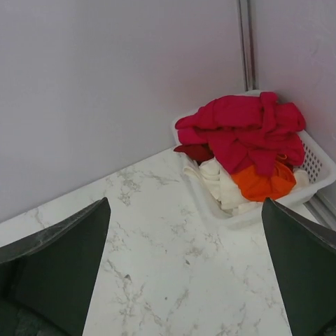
Determine if the end effector, advanced 200 mm along its pointing direction, would still be short of the crimson-red t-shirt at pixel (245, 129).
=> Yes
L/R offset to the crimson-red t-shirt at pixel (245, 129) from the tips? Give it in millimeters.
=> Right: 120 mm
